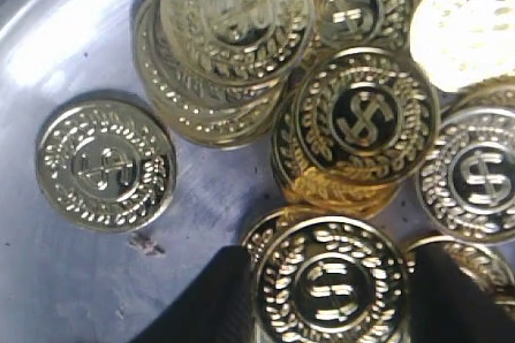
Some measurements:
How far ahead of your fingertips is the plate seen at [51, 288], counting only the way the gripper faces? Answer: Approx. 2.6 cm.
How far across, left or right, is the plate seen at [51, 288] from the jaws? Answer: Just about 7.3 cm to the left.
